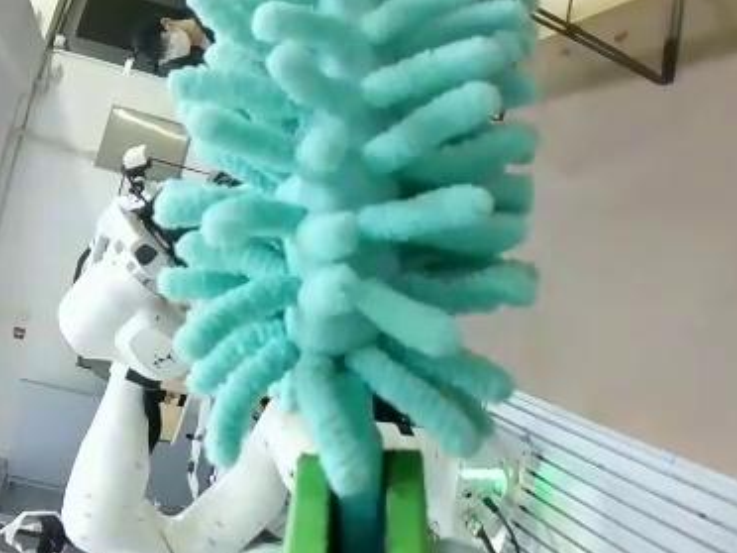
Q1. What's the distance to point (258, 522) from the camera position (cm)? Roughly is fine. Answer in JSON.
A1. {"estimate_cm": 107}

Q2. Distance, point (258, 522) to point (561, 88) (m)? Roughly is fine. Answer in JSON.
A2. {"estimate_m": 0.81}

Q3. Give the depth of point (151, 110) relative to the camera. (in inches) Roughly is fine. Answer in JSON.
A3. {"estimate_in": 243}

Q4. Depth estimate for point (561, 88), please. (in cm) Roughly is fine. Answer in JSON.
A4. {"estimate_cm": 102}

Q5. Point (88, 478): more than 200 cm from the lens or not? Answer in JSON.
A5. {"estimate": false}

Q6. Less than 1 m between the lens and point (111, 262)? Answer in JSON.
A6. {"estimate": true}

